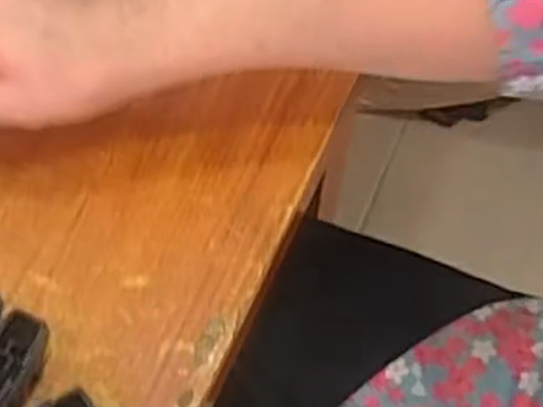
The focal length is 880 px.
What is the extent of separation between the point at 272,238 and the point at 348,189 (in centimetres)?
73.6

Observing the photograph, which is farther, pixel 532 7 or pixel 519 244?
pixel 519 244

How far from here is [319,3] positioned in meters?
0.354

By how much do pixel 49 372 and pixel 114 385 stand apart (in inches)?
1.13

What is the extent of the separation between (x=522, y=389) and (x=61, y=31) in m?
0.278

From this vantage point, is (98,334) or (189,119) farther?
(189,119)

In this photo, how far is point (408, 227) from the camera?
1137 millimetres

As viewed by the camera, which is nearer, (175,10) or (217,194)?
(175,10)

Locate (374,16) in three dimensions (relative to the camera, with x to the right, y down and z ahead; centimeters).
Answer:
(4.1, -7.5, 35.7)

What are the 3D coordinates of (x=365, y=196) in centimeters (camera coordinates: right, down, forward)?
(11.8, -0.9, 113.0)

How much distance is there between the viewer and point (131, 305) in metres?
0.380

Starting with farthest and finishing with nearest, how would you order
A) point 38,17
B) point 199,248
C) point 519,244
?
point 519,244, point 199,248, point 38,17

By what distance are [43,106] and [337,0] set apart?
0.127 metres

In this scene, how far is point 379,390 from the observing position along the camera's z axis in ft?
1.524

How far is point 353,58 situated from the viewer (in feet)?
1.209

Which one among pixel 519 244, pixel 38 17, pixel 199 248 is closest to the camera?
pixel 38 17

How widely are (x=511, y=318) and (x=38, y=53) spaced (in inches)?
10.96

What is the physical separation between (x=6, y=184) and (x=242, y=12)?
142 millimetres

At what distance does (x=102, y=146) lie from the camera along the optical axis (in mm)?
421

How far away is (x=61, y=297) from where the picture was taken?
1.250 ft

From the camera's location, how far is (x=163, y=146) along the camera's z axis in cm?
42.5

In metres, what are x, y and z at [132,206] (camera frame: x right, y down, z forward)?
(-0.064, 0.001, 0.404)

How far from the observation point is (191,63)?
36.0cm
